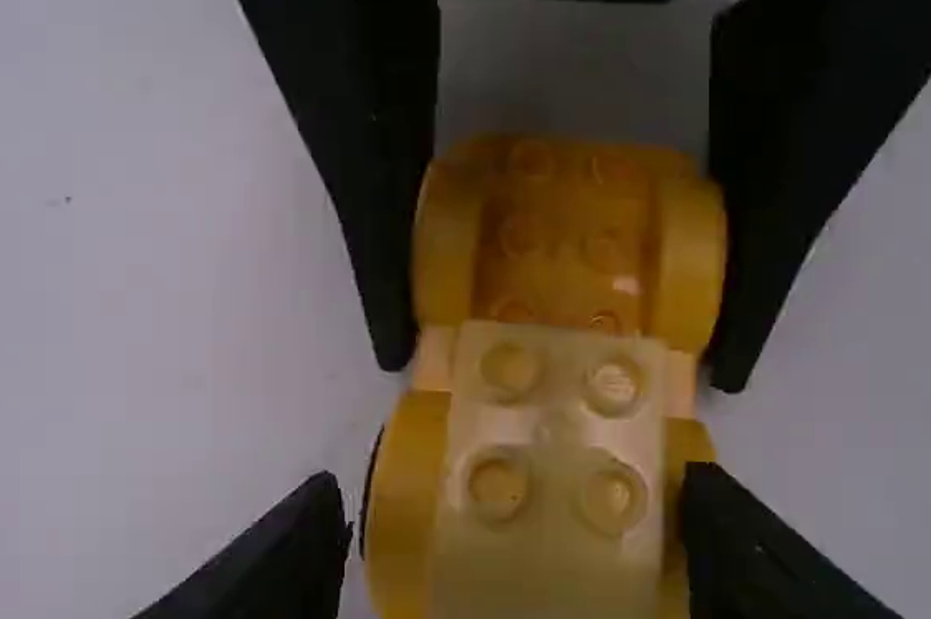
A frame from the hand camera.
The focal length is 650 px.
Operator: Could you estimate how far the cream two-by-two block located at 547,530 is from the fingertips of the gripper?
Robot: The fingertips are 0.7 centimeters from the cream two-by-two block located at 547,530.
